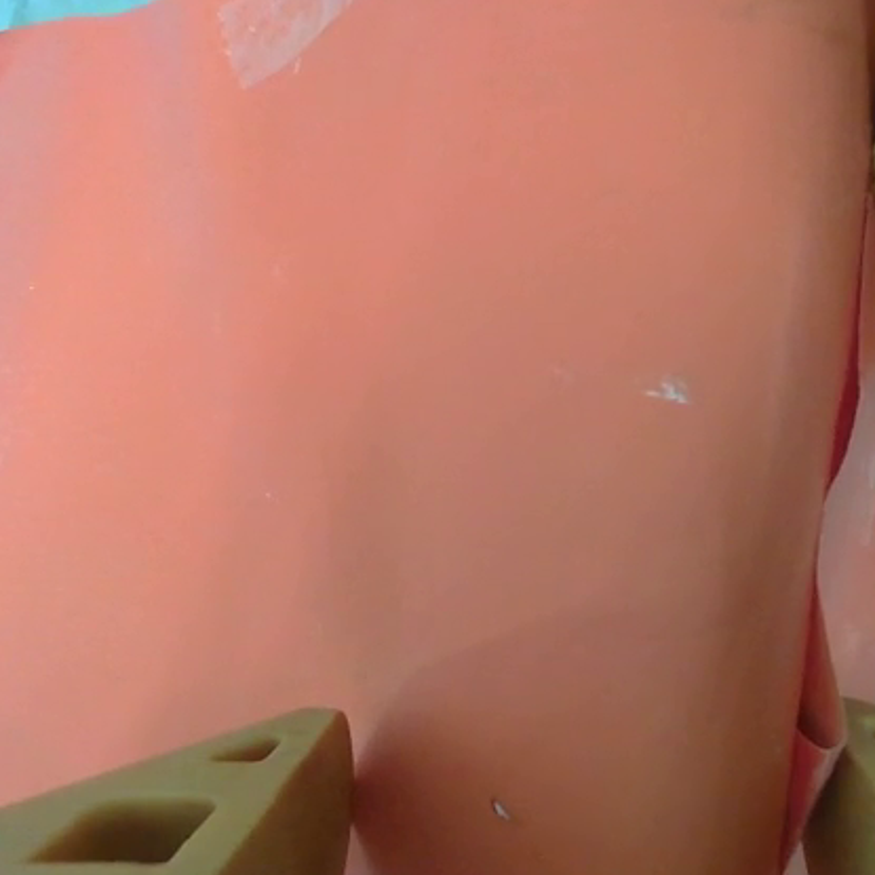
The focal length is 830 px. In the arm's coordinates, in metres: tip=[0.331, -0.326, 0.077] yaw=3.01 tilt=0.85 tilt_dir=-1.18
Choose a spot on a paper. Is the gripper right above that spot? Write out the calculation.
Paper: at (422, 401)
Where the gripper would land: (567, 737)
Offset right in the picture ≈ -0.011 m
Offset up in the picture ≈ 0.038 m
Picture right, in the arm's axes = (cos(yaw), sin(yaw)) = (cos(3.01), sin(3.01)) = (-0.991, 0.131)
Picture up, in the arm's axes = (-sin(yaw), cos(yaw)) = (-0.131, -0.991)
Move = offset right * picture right + offset up * picture up = -0.011 * (-0.991, 0.131) + 0.038 * (-0.131, -0.991) = (0.006, -0.039) m
New position = tip + move = (0.331, -0.326) + (0.006, -0.039) = (0.337, -0.365) m
Length of the move = sqrt(0.006^2 + (-0.039)^2) = 0.039 m
Lined up (within 0.02 m)? 0.039 >= 0.02, so no
